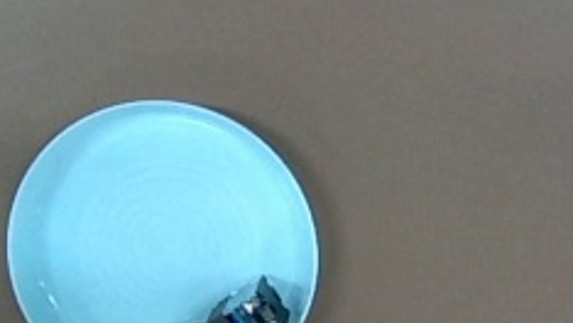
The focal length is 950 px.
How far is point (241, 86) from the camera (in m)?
0.562
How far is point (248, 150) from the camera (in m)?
0.565
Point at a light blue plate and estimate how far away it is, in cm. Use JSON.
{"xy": [153, 209], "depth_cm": 57.4}
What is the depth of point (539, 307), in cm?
58.2
